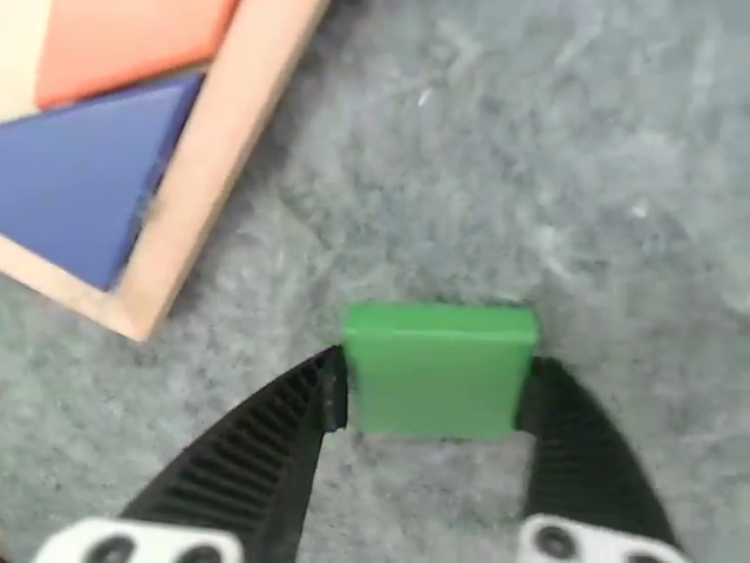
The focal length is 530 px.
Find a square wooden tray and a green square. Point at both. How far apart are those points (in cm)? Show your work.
Square wooden tray: pixel (270, 34), depth ~ 9.0 cm
Green square: pixel (438, 370), depth ~ 12.0 cm
Offset across the image ~ 7.0 cm
Depth offset = 12.0 - 9.0 = 3.0 cm
Total distance = sqrt(offset across the image**2 + depth offset**2) = sqrt(7.0**2 + 3.0**2) = 7.6 cm
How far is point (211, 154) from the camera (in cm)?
10.2
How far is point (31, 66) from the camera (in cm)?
10.1
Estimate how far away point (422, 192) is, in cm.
10.5
